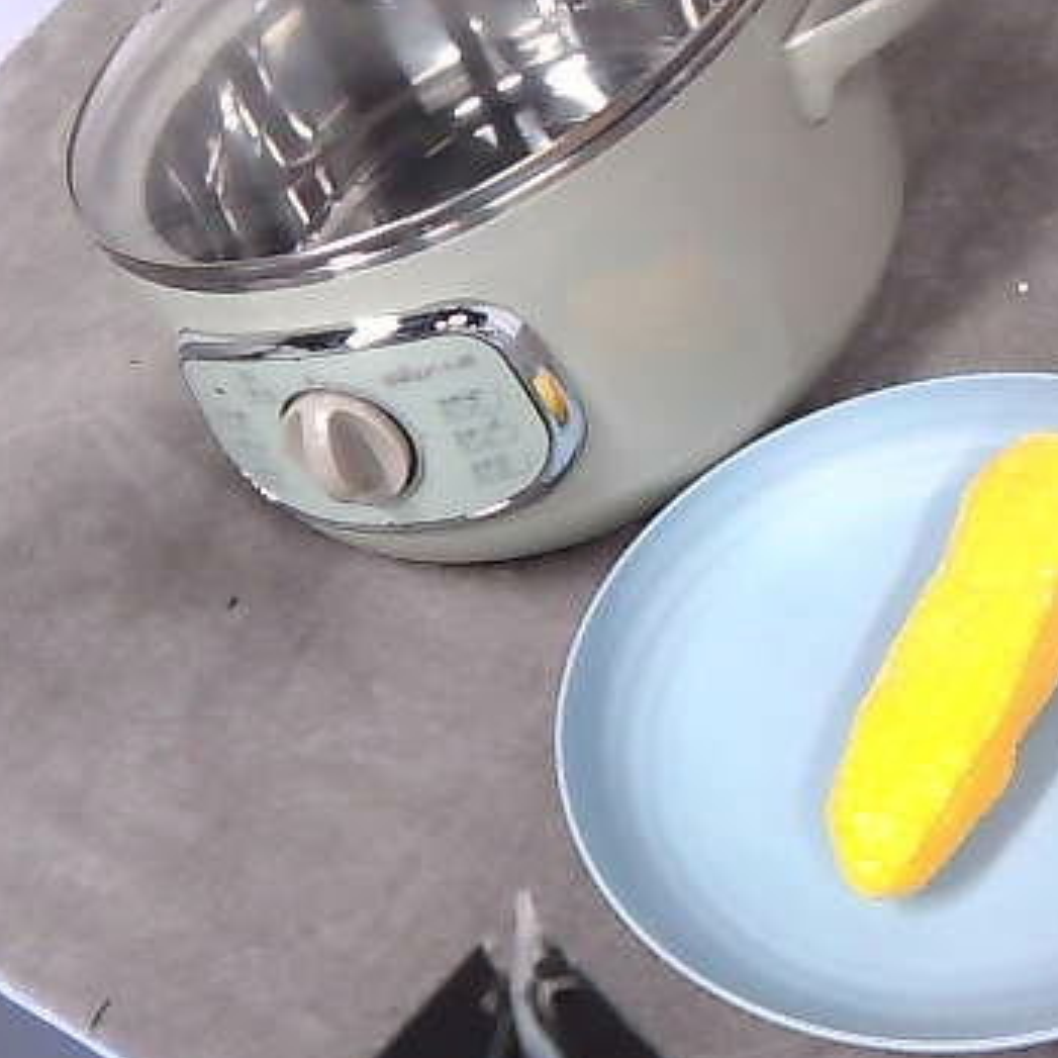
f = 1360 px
Q1. Which side edge of the image, left or right, would the yellow corn reach first if pushed sideways along the shortest route out?
A1. Right

Q2. Which side of the yellow corn, left or right in the camera view, faces away from the knob?
A2. Right

